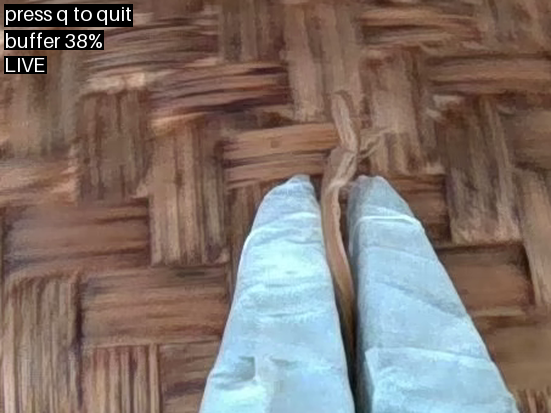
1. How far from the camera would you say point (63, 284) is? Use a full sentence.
The depth of point (63, 284) is 15 cm.
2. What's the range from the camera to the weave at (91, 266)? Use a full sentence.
The weave at (91, 266) lies at roughly 15 cm from the camera.
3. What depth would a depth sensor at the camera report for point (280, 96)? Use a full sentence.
The distance from the camera to point (280, 96) comes out to 16 cm.
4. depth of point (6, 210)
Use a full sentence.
The estimated depth of point (6, 210) from the camera is 16 cm.
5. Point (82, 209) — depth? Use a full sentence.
The estimated depth of point (82, 209) from the camera is 16 cm.
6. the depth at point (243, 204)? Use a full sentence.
From the lens, point (243, 204) is about 15 cm away.
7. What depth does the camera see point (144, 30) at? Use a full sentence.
In camera coordinates, point (144, 30) has a depth of 17 cm.
